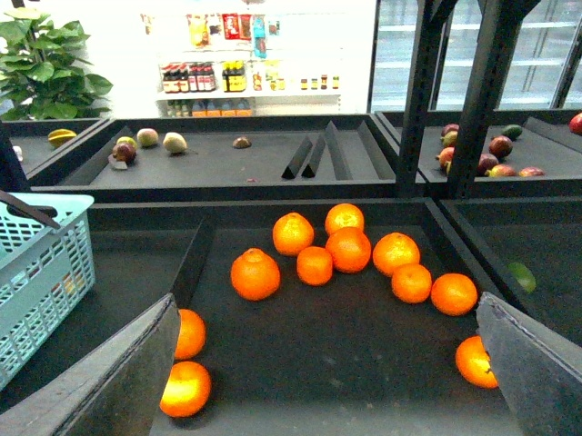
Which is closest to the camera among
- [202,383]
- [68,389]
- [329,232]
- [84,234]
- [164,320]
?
[68,389]

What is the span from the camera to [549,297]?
2.347 feet

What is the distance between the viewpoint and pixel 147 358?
0.271 ft

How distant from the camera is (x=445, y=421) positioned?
502 mm

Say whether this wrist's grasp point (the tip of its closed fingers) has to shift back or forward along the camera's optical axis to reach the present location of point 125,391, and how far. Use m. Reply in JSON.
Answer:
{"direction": "back", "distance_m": 0.025}

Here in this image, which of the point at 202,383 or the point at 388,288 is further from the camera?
the point at 388,288

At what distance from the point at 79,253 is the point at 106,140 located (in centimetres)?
95.8

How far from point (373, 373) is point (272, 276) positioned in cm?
24.7

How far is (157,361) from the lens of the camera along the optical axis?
0.087 m

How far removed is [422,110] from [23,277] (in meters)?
0.866

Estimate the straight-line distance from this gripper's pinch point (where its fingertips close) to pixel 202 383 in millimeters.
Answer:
468

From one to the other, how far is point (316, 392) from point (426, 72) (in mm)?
707

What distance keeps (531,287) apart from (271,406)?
53.4cm

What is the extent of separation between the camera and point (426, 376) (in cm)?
56.5

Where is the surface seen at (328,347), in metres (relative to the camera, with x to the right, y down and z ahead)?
(0.063, 0.214, 0.618)

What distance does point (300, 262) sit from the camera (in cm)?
74.0

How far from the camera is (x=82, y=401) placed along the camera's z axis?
0.211 ft

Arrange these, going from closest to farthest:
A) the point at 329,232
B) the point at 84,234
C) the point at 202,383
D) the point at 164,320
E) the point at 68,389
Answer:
the point at 68,389 < the point at 164,320 < the point at 202,383 < the point at 84,234 < the point at 329,232

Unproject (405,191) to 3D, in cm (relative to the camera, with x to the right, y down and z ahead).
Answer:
(30.2, -8.4, 96.7)

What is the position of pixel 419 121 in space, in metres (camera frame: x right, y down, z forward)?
(0.311, -0.247, 0.879)

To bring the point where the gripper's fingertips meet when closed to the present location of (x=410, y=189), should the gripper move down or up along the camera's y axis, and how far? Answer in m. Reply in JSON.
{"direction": "up", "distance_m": 0.111}

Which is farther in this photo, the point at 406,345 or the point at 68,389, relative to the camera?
the point at 406,345

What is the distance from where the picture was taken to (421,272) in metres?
0.681

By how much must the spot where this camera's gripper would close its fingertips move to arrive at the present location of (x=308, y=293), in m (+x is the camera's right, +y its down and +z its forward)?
(0.026, 0.121, 0.628)

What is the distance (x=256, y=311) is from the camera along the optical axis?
27.18 inches

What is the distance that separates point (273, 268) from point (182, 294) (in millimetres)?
181

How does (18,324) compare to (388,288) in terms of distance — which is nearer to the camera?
(18,324)
